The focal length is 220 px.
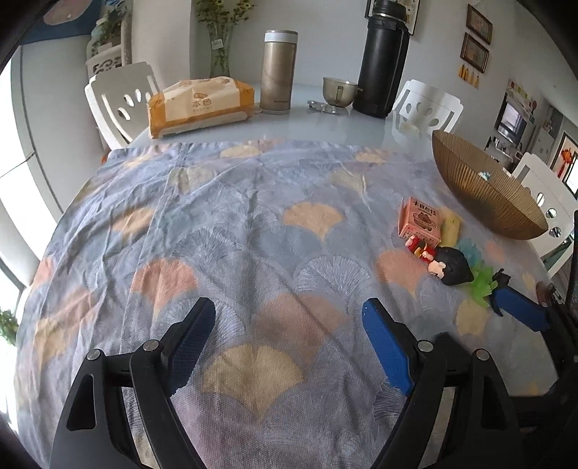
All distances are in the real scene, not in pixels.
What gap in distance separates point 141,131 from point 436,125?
97.6 centimetres

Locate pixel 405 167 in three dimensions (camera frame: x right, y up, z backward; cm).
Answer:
(19.2, 11.8, -30.6)

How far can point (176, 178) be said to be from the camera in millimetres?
222

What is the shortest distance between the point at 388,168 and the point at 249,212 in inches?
8.82

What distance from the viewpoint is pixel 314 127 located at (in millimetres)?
375

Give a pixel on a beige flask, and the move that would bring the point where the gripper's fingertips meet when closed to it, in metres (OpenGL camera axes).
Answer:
(278, 72), offset (-0.016, 0.377, -0.225)

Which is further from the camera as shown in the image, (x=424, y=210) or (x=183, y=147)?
(x=183, y=147)

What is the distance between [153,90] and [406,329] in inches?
34.32

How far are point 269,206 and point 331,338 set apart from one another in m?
0.129

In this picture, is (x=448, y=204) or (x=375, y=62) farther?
(x=375, y=62)

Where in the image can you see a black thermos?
(384,61)

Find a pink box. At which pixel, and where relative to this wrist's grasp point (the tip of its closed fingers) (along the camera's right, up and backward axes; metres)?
(421,220), offset (0.133, 0.055, -0.058)

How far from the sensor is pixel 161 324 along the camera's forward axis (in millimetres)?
119

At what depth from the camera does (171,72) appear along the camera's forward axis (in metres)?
0.543

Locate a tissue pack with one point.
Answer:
(200, 106)

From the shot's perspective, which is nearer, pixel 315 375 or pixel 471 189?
pixel 315 375

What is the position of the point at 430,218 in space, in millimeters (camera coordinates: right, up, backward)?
(148, 23, -193)

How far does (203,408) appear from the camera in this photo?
8.9cm

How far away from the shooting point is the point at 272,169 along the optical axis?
9.84 inches

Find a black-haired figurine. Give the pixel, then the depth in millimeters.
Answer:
[446, 261], 150 millimeters

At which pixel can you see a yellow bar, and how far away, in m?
(451, 225), 0.204 m

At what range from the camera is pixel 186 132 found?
12.69 inches

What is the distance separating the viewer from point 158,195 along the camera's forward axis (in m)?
0.201
